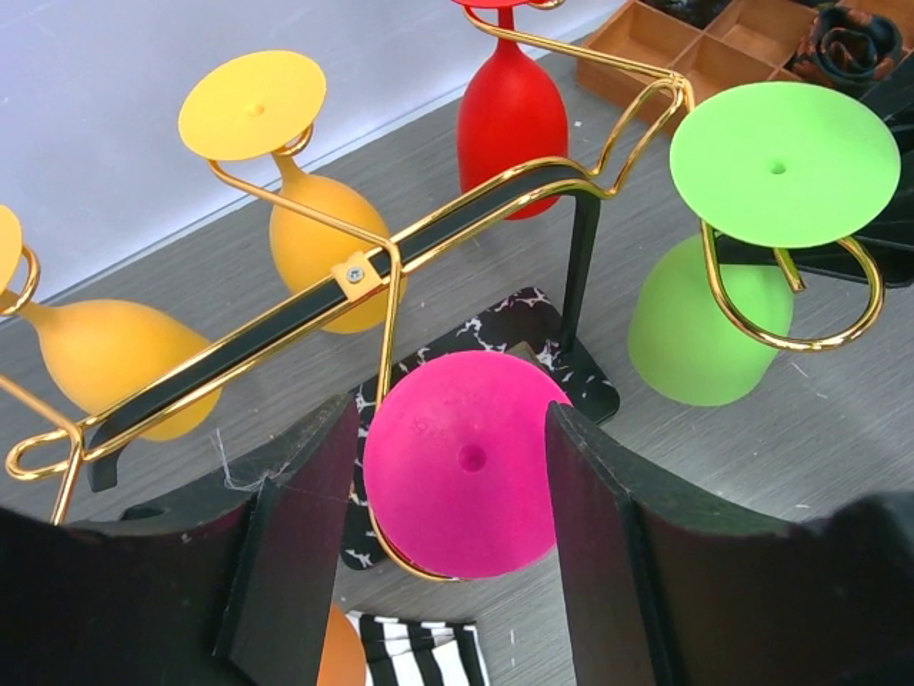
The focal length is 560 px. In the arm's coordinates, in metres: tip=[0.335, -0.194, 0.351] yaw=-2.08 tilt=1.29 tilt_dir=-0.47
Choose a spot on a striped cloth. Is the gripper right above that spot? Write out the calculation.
Striped cloth: at (410, 653)
Where the gripper would land: (466, 446)
Error right in the picture ≈ -0.073 m
Error up in the picture ≈ -0.090 m
Picture right, in the arm's axes = (cos(yaw), sin(yaw)) = (cos(-2.08), sin(-2.08)) = (-0.487, -0.873)
Picture up, in the arm's axes = (-sin(yaw), cos(yaw)) = (0.873, -0.487)
Move = error right · picture right + error up · picture up = -0.073 · (-0.487, -0.873) + (-0.090) · (0.873, -0.487) = (-0.043, 0.108) m
Goal = tip + move = (0.335, -0.194) + (-0.043, 0.108) = (0.292, -0.086) m
Distance to move = √((-0.043)² + 0.108²) = 0.116 m
Lined up (within 0.02 m)? 0.116 ≥ 0.02, so no
